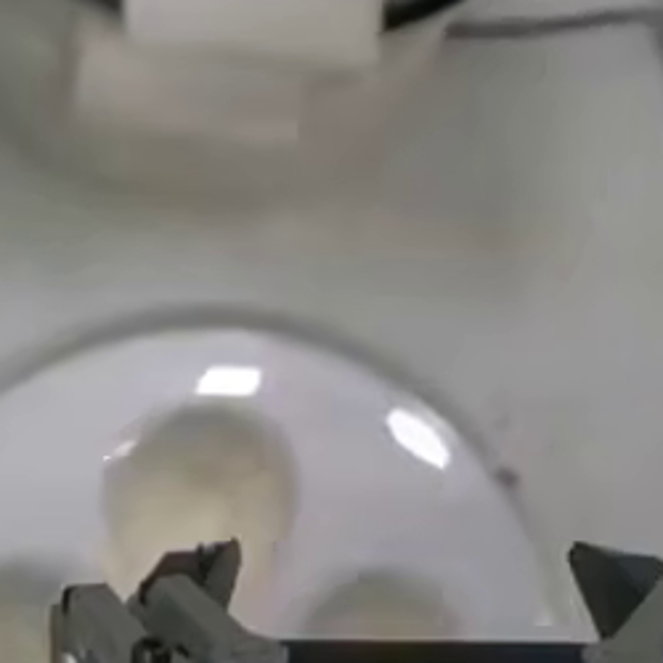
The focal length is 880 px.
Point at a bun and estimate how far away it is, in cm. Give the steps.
Position in the image: (200, 478)
Edge pixels: (107, 487), (289, 523)
Apparent span = √((289 − 107)² + (523 − 487)²) = 186 px
Actual span ≈ 8.0 cm
Distance from the camera = focal length × actual span / apparent span = 880 × 8.0 / 186 = 37.8 cm
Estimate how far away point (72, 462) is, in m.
0.369
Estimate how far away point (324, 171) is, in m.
0.444
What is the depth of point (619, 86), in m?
0.507
